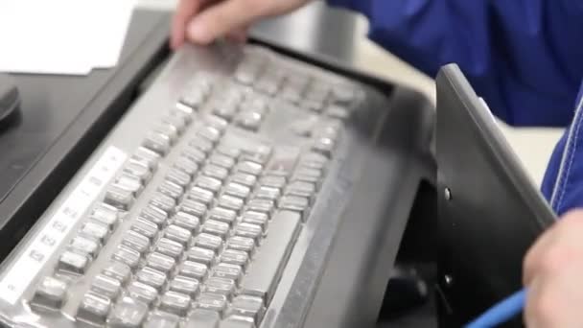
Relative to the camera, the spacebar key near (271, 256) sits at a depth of 951 mm.
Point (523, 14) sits 1198 mm from the camera.
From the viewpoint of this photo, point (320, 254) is 980 mm away.
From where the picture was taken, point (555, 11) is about 1194 mm away.
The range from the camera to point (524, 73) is 1242 mm.
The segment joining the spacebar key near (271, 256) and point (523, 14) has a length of 404 mm.
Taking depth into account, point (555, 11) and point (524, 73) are 76 mm apart.
